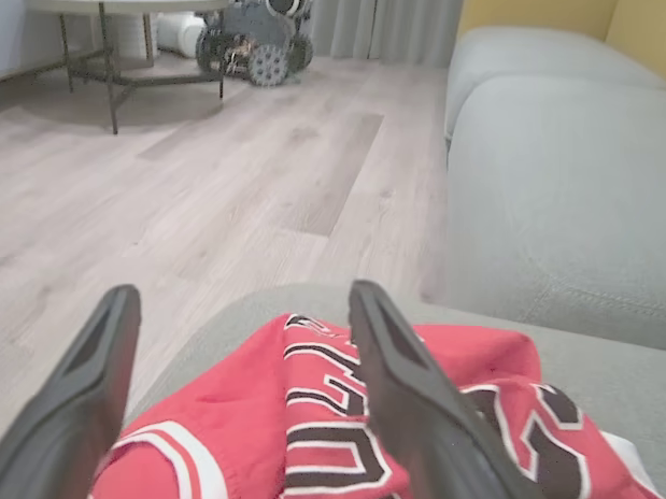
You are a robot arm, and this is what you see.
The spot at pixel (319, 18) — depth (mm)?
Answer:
3498 millimeters.
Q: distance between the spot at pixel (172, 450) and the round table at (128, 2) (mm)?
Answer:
1849 millimeters.
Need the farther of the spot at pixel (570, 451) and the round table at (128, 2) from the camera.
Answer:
The round table at (128, 2).
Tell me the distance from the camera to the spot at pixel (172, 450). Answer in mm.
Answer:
197 millimeters.
